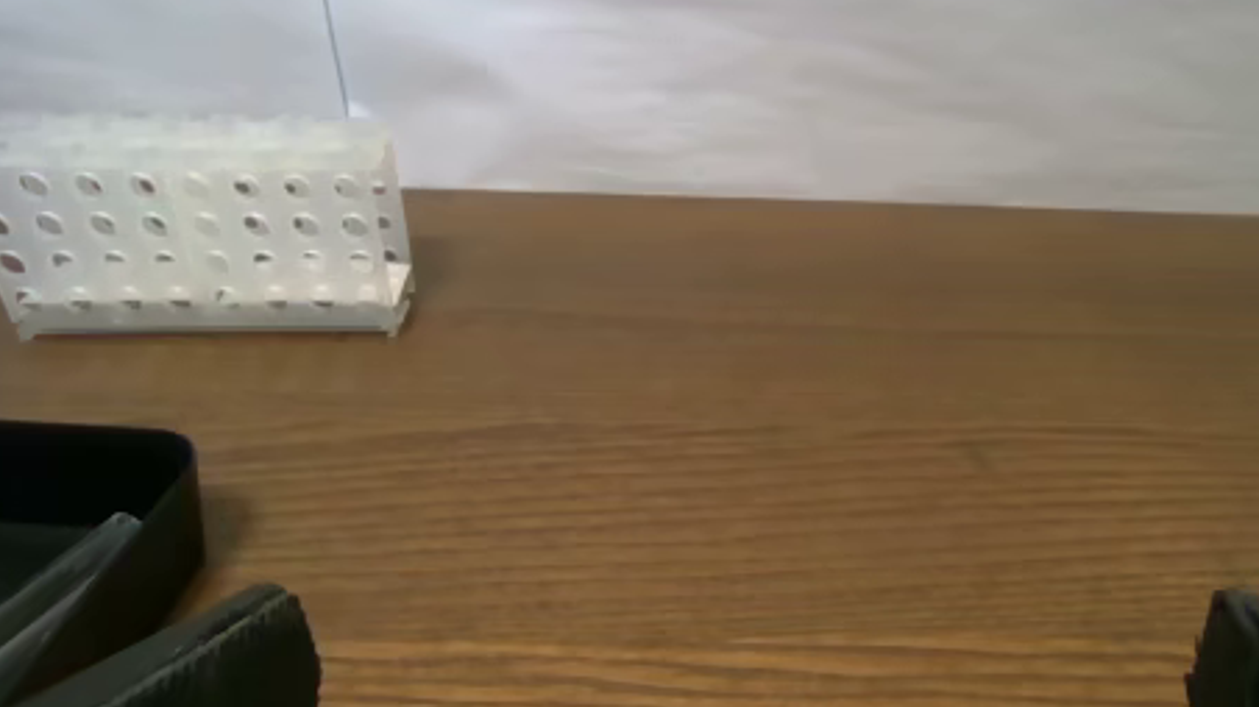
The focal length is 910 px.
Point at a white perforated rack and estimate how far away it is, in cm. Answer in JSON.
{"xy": [157, 226], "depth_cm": 41.5}
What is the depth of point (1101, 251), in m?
0.58
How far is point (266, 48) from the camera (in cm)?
55.8
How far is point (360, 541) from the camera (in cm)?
33.5
